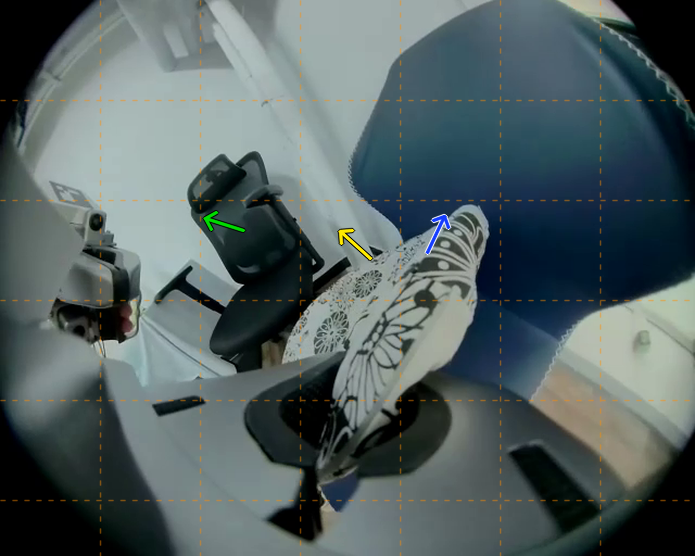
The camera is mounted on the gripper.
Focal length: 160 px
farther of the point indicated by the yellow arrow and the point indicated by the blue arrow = The point indicated by the yellow arrow
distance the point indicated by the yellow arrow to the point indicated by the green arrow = 760mm
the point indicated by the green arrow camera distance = 706mm
